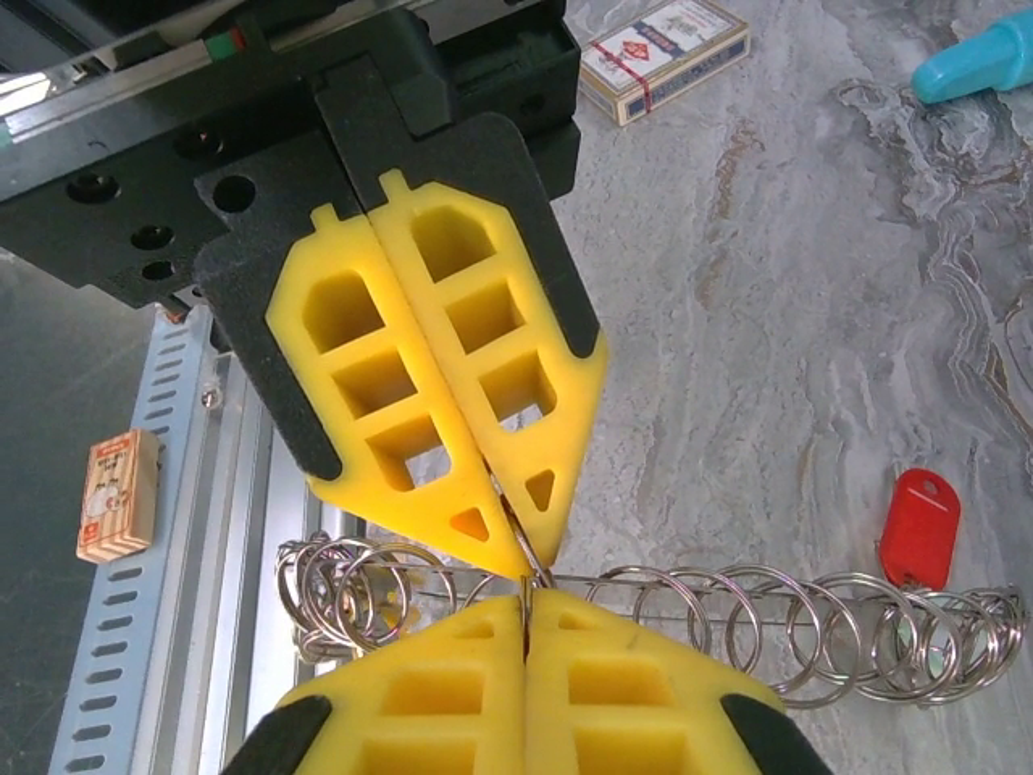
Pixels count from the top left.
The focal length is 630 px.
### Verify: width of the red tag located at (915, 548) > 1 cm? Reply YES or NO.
YES.

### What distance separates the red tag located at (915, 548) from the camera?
Roughly 20.4 cm.

